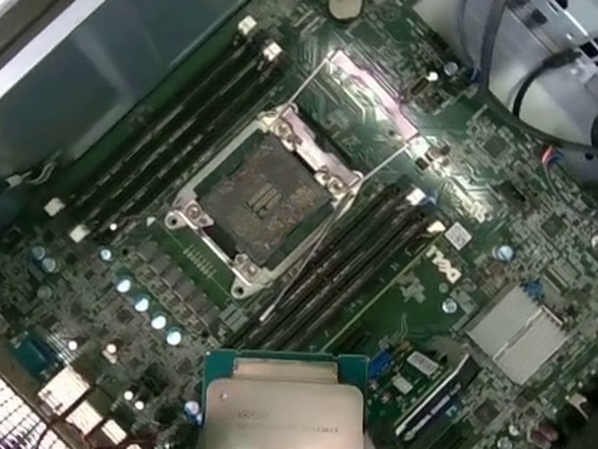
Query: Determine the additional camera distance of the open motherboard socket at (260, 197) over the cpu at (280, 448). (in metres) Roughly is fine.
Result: 0.18 m.
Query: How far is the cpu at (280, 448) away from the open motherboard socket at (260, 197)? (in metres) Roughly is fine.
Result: 0.19 m.
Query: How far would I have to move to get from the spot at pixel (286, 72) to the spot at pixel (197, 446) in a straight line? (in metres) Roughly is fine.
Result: 0.23 m.
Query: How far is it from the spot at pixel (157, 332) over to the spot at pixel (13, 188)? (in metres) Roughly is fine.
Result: 0.11 m.
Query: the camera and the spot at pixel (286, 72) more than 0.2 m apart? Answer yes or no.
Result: Yes.
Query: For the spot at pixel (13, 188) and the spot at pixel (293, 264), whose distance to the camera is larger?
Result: The spot at pixel (293, 264).
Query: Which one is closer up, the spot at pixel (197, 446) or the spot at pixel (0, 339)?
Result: The spot at pixel (197, 446).
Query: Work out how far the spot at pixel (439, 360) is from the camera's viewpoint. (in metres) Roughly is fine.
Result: 0.29 m.
